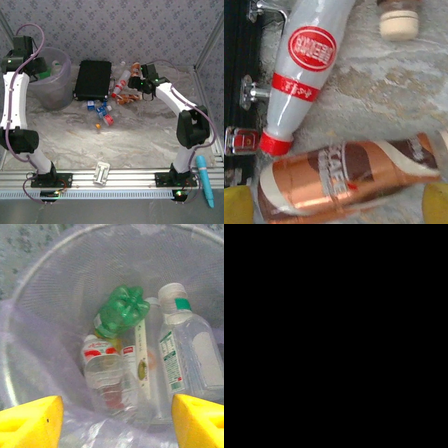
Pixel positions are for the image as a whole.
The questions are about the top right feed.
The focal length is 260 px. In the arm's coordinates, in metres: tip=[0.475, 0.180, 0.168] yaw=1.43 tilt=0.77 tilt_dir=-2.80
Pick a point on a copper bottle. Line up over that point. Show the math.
Copper bottle: at (347, 181)
Spot straight below the gripper: (397, 177)
Offset right in the image ≈ -0.033 m
Offset up in the image ≈ -0.003 m
Image right, in the arm's axes = (cos(yaw), sin(yaw)) = (cos(1.43), sin(1.43)) = (0.140, 0.990)
Image up, in the arm's axes = (-sin(yaw), cos(yaw)) = (-0.990, 0.140)
Move = offset right * image right + offset up * image up = -0.033 * (0.140, 0.990) + (-0.003) * (-0.990, 0.140) = (-0.002, -0.033) m
New position = tip + move = (0.475, 0.180) + (-0.002, -0.033) = (0.473, 0.147) m
Distance to move = sqrt((-0.002)^2 + (-0.033)^2) = 0.033 m
Lined up before the move (within 0.02 m)? 0.033 >= 0.02, so no
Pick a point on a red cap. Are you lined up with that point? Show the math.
Red cap: at (276, 144)
Spot straight below the gripper: (397, 177)
Offset right in the image ≈ -0.115 m
Offset up in the image ≈ 0.028 m
Image right, in the arm's axes = (cos(yaw), sin(yaw)) = (cos(1.43), sin(1.43)) = (0.140, 0.990)
Image up, in the arm's axes = (-sin(yaw), cos(yaw)) = (-0.990, 0.140)
Move = offset right * image right + offset up * image up = -0.115 * (0.140, 0.990) + 0.028 * (-0.990, 0.140) = (-0.044, -0.110) m
New position = tip + move = (0.475, 0.180) + (-0.044, -0.110) = (0.431, 0.070) m
Distance to move = sqrt((-0.044)^2 + (-0.110)^2) = 0.118 m
Lined up (within 0.02 m)? 0.118 >= 0.02, so no
